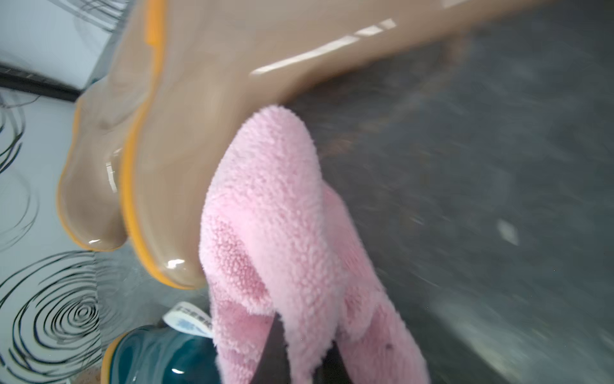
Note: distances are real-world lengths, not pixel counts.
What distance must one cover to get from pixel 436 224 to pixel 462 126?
1.87 inches

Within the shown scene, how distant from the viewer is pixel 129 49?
0.264 metres

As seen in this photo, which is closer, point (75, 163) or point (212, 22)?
point (212, 22)

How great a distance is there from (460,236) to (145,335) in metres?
0.358

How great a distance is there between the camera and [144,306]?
355 millimetres

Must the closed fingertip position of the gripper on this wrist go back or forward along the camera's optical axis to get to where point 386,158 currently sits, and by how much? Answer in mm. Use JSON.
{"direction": "forward", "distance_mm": 32}

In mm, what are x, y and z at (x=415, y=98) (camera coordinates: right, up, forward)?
(62, 47, 116)

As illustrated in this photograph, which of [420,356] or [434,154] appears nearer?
[420,356]

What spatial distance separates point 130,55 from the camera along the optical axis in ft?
0.869

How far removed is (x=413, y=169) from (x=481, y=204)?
3.4 cm

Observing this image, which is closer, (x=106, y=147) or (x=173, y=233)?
(x=173, y=233)

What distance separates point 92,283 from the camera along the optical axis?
57.8 cm

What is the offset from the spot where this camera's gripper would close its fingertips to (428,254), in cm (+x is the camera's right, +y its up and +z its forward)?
(6.4, 1.9, 2.2)

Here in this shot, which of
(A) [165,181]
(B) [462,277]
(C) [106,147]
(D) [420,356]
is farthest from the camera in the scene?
(C) [106,147]

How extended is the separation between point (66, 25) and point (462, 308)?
74.0 centimetres

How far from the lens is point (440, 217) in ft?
0.368

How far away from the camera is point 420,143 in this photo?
11.6 cm

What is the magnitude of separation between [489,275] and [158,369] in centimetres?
14.3

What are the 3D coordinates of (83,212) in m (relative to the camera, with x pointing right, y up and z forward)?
(-0.303, -0.027, 0.299)

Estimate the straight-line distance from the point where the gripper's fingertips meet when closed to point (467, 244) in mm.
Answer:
83

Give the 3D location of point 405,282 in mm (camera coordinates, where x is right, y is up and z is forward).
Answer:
(60, -49, 123)

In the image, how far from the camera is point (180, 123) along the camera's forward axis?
0.131m

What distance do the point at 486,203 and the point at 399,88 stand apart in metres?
0.070

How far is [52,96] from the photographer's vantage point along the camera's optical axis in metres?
0.566

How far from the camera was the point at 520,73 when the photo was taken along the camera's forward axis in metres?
0.093

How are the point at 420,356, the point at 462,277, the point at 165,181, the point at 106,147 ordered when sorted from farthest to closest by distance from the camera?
1. the point at 106,147
2. the point at 165,181
3. the point at 462,277
4. the point at 420,356

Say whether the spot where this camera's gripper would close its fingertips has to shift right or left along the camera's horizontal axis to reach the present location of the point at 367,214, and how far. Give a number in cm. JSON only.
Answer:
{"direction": "right", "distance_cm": 3.7}
